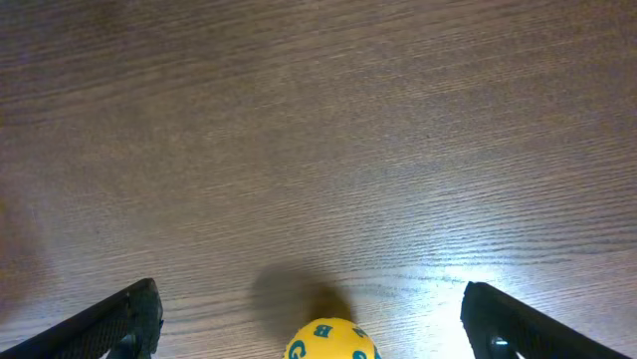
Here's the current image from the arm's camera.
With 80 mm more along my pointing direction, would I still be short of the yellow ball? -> No.
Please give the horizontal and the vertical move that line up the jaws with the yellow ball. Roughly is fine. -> To face the yellow ball head-on, the hand should translate 9 mm right and 97 mm down.
